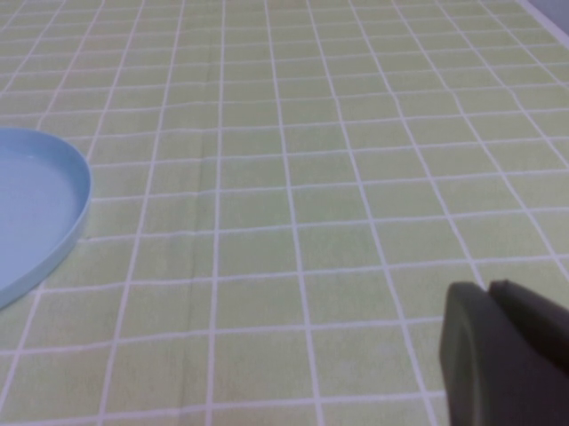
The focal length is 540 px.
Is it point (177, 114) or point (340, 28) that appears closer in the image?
point (177, 114)

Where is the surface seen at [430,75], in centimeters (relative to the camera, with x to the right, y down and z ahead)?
(13.8, -13.9, 50.8)

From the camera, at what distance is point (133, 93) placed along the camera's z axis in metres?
0.500

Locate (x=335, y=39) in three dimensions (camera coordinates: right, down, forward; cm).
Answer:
(5.6, -19.8, 57.7)

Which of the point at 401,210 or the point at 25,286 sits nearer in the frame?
the point at 25,286

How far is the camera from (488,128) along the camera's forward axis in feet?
1.433

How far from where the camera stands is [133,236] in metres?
0.351

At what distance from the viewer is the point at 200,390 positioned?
265 mm

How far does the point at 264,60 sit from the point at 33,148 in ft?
0.789

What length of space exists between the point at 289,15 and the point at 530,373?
613 mm

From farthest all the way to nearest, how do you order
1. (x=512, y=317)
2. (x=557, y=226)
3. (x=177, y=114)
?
(x=177, y=114)
(x=557, y=226)
(x=512, y=317)

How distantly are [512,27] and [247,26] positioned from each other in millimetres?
288

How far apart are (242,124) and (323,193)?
11.5cm

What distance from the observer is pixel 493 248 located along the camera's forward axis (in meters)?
0.334

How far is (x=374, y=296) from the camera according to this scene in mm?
307

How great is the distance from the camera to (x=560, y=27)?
1.913 feet

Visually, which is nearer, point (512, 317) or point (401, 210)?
point (512, 317)

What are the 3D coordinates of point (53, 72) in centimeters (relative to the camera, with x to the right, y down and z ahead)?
(-22.6, -15.1, 53.7)

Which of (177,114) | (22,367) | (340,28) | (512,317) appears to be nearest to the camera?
(512,317)

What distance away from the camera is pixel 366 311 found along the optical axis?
0.300 meters

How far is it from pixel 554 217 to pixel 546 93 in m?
0.173

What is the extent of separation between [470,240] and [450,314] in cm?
24.5

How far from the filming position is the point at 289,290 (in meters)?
0.312
